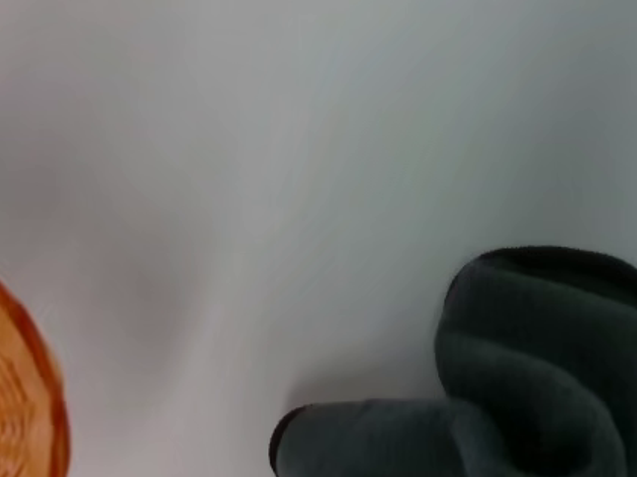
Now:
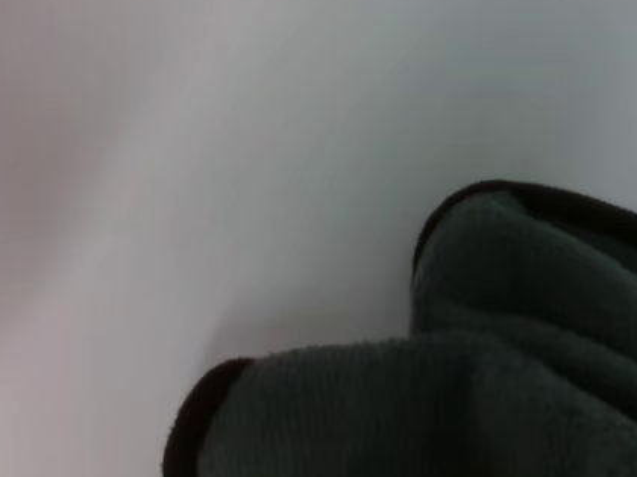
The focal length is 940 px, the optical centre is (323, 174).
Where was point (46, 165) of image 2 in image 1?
[192, 261]
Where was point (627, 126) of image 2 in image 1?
[600, 188]
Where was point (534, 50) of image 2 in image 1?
[526, 138]
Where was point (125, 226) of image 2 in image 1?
[251, 298]
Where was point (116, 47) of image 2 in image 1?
[228, 171]
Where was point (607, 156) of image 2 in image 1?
[587, 212]
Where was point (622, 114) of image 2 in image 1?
[595, 179]
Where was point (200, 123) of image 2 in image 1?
[293, 219]
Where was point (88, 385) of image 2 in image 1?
[240, 411]
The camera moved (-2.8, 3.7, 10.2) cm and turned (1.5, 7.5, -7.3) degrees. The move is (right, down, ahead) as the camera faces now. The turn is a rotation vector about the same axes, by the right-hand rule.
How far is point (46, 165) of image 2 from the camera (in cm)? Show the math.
Match in image 1: (192, 261)
Lens distortion: small
Corrected for the turn = (192, 261) rotated by (-1.5, -7.5, 7.3) degrees = (51, 263)
Shift in y = 263 − 165 = 98 px
Pixels from centre = 263 − 174 = 89 px
Depth = (focal length × move down − pixels from centre × move ahead) ÷ shift = (940 × 3.7 − 89 × 10.2) ÷ 98 = (3478 − 907.8) ÷ 98 = 2570.2 ÷ 98 = 26.2 cm
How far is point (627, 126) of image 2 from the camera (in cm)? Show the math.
Match in image 1: (600, 188)
Lens distortion: small
Corrected for the turn = (600, 188) rotated by (-1.5, -7.5, 7.3) degrees = (466, 238)
Shift in x = 466 − 627 = -161 px
Pixels from centre = 466 − 323 = 143 px
Depth = (focal length × move right − pixels from centre × move ahead) ÷ shift = (940 × (-2.8) − 143 × 10.2) ÷ (-161) = (-2632 − 1458.6) ÷ (-161) = -4090.6 ÷ (-161) = 25.4 cm
